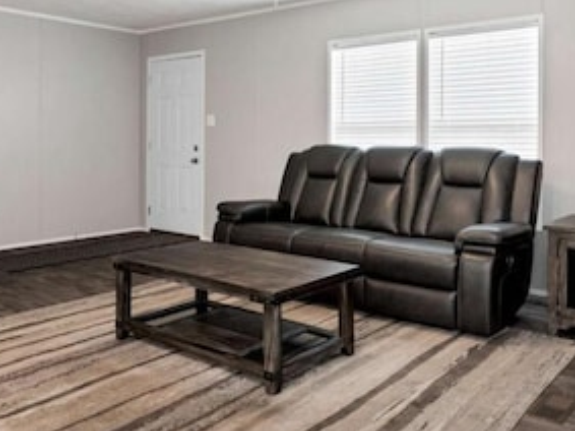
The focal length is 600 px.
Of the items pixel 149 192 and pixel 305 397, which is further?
pixel 149 192

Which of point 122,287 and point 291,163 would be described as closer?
point 122,287

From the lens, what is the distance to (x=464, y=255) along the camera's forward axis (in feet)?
11.9

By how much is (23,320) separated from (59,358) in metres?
0.86

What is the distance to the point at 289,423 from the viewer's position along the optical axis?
265 cm

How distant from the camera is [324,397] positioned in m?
2.89

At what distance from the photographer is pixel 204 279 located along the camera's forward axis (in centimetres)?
315

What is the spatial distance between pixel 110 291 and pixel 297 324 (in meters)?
1.72

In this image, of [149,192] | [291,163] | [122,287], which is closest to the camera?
[122,287]

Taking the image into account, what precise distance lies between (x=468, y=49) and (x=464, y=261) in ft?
6.48

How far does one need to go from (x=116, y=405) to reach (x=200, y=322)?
41.8 inches

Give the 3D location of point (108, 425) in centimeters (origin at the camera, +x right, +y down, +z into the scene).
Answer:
(-72, 85, 267)

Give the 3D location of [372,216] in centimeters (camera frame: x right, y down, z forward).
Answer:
(67, -1, 466)

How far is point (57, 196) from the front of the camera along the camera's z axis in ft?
22.9

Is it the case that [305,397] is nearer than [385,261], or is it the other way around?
[305,397]

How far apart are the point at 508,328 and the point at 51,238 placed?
202 inches

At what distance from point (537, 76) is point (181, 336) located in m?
3.11

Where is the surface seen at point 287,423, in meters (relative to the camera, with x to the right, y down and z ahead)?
(0.01, 0.85, 2.65)

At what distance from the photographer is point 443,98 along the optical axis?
4.87 metres

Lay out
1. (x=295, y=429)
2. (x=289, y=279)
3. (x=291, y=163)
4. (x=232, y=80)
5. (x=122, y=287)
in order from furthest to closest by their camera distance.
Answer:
(x=232, y=80)
(x=291, y=163)
(x=122, y=287)
(x=289, y=279)
(x=295, y=429)

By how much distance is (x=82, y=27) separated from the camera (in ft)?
22.7

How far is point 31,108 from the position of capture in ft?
21.8

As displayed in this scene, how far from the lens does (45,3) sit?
596cm
